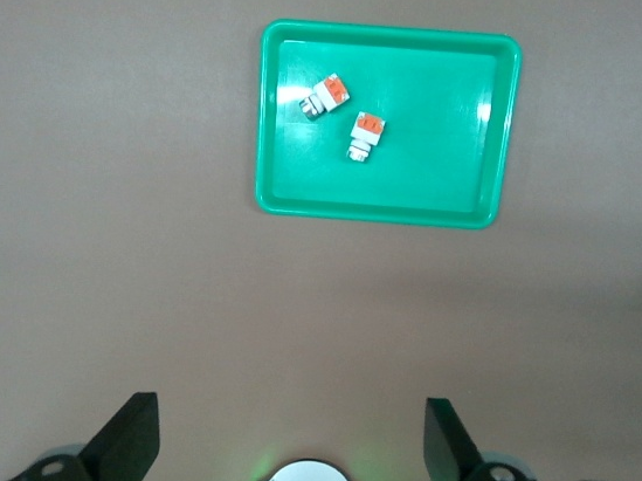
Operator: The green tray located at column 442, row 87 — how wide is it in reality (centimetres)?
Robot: 33.6 centimetres
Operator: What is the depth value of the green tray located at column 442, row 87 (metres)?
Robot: 0.615 metres
